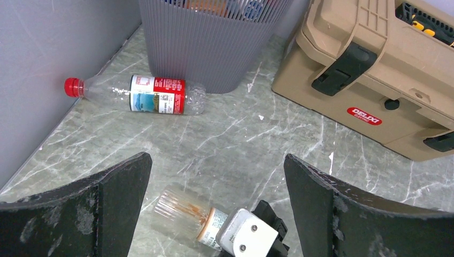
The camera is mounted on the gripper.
Taking the point where the gripper's fingers meet when closed as the origin, give the x, y, z location of the bottle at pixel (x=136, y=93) in metres along the camera axes, x right, y down, z forward.
(-0.143, -0.078, 0.231)

